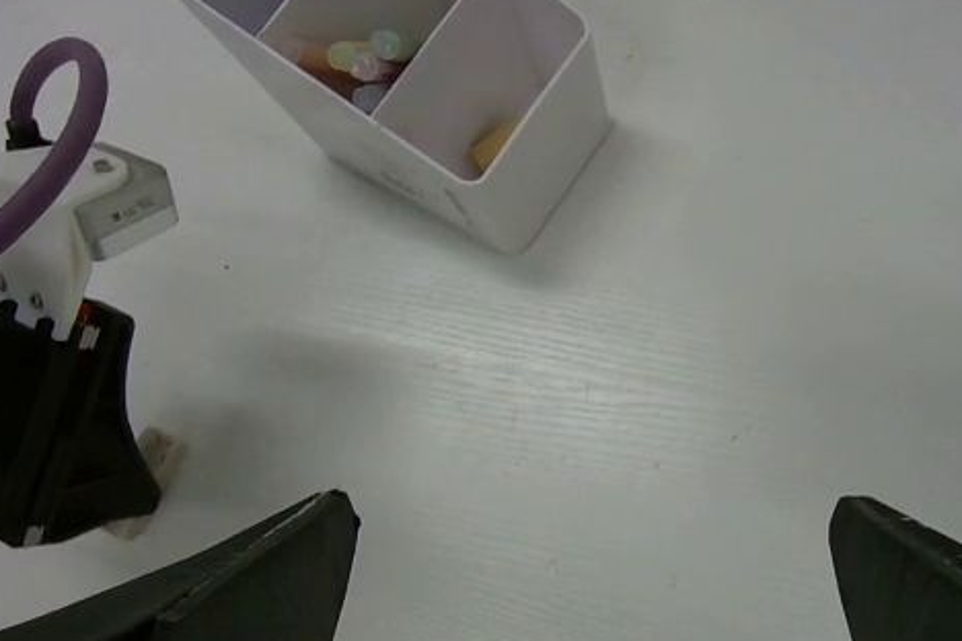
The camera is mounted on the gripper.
Forward gap along the gripper's pointing direction between gripper tips and the container at column 545, row 132 in millimetres?
Answer: 242
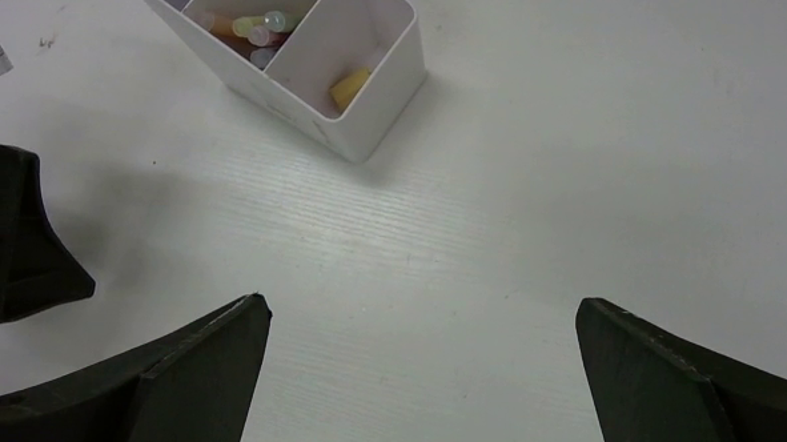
Forward gap along the gripper's pointing direction between gripper tips and the box at column 376, row 117 in millimetres?
Answer: 209
